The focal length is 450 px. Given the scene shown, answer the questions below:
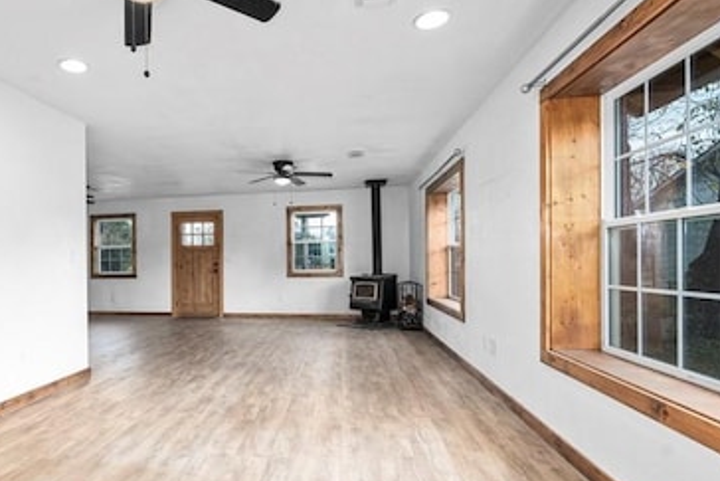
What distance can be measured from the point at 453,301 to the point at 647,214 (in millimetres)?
3478

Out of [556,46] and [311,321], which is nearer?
[556,46]

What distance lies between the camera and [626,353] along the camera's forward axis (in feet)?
8.73

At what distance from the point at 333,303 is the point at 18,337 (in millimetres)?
5873

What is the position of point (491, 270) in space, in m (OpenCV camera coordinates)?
(0.97, 0.26, 3.98)

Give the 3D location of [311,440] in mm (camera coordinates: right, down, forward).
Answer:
(-328, 1230, 2697)

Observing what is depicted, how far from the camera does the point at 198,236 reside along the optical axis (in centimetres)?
837

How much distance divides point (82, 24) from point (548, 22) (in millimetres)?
2581

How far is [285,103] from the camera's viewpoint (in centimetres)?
378

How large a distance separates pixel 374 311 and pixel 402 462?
16.8ft

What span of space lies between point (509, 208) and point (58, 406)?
12.0ft

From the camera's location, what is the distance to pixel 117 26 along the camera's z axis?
2.33 m

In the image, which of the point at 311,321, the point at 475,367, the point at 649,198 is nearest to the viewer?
the point at 649,198

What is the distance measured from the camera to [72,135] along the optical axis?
359cm

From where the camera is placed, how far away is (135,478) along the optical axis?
2004 millimetres

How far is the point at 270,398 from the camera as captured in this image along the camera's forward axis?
3.49 metres

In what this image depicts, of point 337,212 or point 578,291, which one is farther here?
point 337,212

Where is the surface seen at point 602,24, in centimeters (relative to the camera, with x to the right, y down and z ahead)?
(103, -97, 242)

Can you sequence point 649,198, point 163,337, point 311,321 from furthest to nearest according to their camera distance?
1. point 311,321
2. point 163,337
3. point 649,198

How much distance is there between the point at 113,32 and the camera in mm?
2378

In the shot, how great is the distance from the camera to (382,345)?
6.04 m

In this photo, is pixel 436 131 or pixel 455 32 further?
pixel 436 131

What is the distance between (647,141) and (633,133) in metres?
0.14
